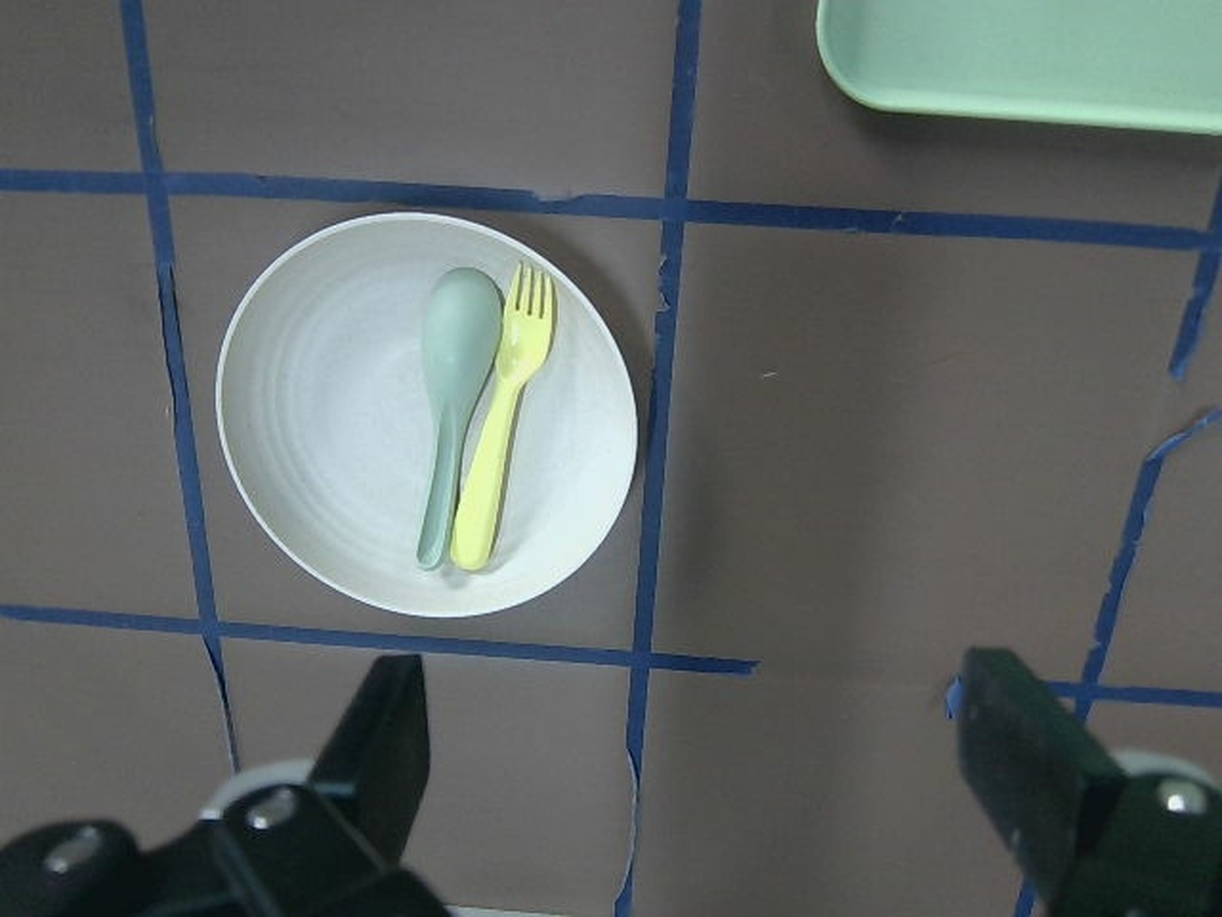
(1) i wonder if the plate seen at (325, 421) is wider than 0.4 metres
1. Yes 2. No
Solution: 2
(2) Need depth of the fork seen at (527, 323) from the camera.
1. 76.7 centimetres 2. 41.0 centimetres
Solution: 2
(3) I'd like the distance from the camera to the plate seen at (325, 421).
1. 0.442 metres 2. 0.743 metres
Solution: 1
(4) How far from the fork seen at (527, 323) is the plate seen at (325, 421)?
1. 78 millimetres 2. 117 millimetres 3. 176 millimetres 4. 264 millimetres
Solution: 2
